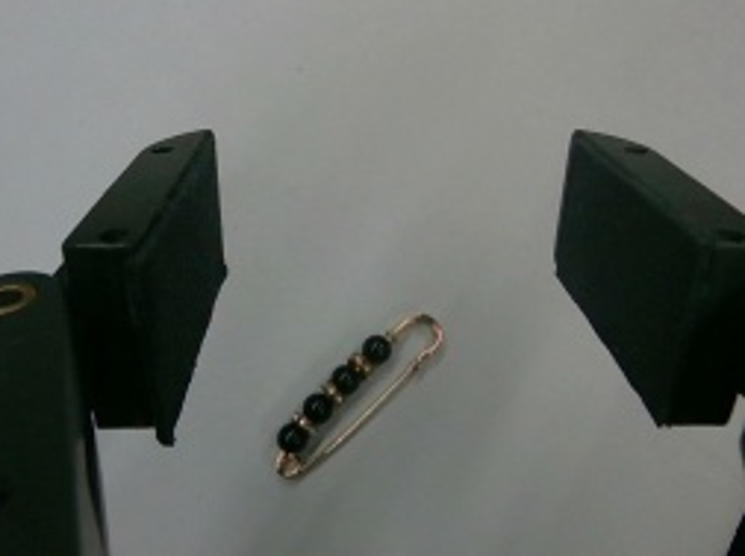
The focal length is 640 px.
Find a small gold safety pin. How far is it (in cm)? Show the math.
Position in the image: (319, 407)
Edge pixels: (276, 470), (428, 318)
Size in the image = √((428 − 276)² + (470 − 318)²) = 215 px
Real size ≈ 5.5 cm
Depth = focal length × real size ÷ size in the image = 640 × 5.5 ÷ 215 = 16.4 cm
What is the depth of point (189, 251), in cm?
9.1
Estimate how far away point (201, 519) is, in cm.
15.4
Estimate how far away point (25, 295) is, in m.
0.073
